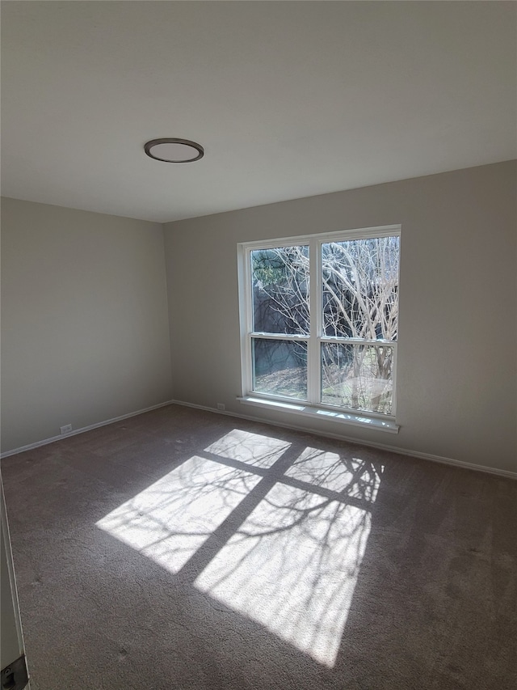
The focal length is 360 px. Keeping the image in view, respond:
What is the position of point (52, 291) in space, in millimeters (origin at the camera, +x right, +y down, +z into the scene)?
(-2173, -564, 3818)

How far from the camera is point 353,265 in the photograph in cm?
362

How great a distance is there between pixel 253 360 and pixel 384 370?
161 cm

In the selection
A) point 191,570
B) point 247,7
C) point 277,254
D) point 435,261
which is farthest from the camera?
point 277,254

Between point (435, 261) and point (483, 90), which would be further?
point (435, 261)

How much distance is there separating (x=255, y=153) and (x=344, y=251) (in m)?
1.55

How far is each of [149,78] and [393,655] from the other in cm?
271

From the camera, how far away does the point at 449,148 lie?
2.43m

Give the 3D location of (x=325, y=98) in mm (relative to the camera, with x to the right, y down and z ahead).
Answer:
(327, -1210, 1773)

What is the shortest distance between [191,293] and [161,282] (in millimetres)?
508

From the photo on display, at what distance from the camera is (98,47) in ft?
4.53

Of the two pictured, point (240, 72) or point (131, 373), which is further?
point (131, 373)

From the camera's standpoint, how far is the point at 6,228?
342 cm

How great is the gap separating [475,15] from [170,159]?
185cm

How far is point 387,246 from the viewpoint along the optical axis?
11.2 feet

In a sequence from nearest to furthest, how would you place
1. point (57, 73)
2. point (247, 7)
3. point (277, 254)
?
point (247, 7), point (57, 73), point (277, 254)

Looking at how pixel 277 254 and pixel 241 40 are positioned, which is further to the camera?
pixel 277 254

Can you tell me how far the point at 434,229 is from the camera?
10.0 ft

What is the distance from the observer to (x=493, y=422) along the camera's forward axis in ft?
9.82

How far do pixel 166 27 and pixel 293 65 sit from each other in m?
0.53

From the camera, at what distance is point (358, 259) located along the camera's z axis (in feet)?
11.8

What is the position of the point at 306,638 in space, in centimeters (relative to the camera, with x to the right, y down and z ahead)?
(22, 134, 165)

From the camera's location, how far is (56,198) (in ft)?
11.5
